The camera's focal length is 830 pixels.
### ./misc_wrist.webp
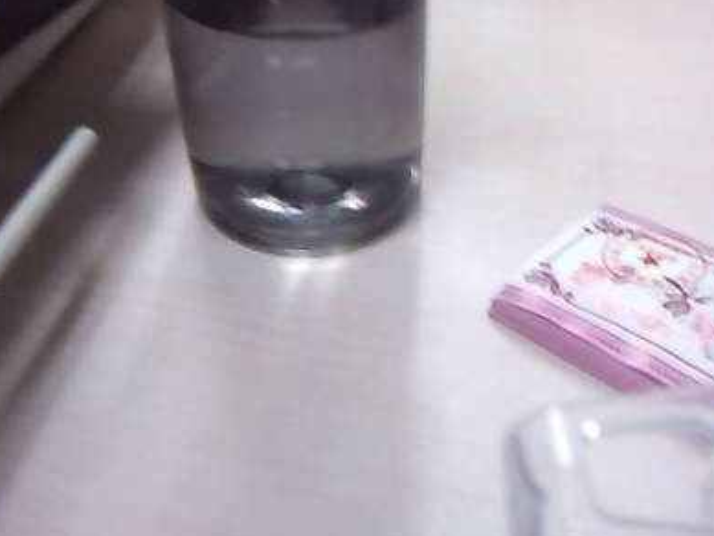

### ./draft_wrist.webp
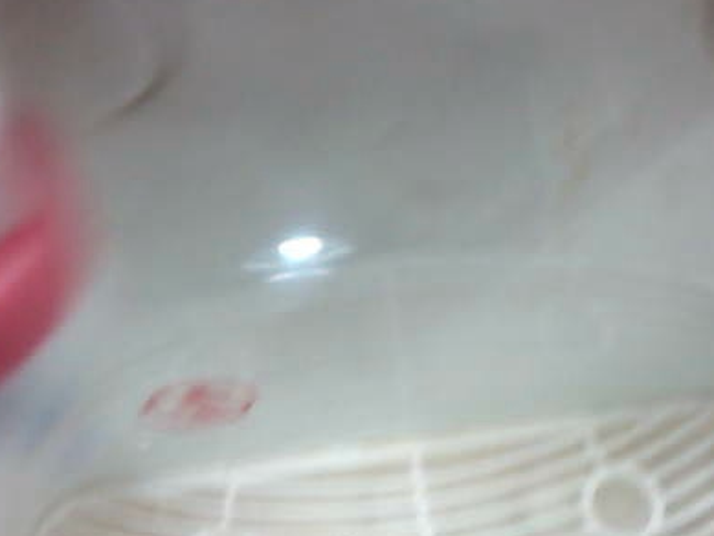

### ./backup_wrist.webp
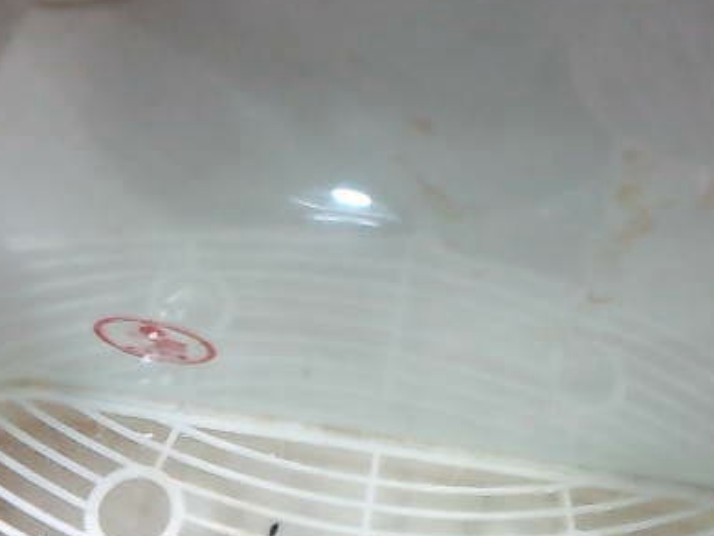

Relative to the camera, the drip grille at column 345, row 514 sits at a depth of 8.8 in.
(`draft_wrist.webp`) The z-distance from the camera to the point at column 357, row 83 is 4.6 in.
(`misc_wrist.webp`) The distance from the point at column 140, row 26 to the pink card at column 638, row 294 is 9.5 in.
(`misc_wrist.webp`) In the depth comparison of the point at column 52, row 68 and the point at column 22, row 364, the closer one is the point at column 22, row 364.
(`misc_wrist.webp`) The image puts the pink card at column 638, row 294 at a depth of 8.6 in.
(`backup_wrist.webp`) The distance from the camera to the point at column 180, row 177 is 4.8 in.
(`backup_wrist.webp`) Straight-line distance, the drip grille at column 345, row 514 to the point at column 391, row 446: 0.9 in.
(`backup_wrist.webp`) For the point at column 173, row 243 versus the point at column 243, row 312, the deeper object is the point at column 243, row 312.
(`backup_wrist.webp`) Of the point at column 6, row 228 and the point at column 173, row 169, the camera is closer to the point at column 173, row 169.
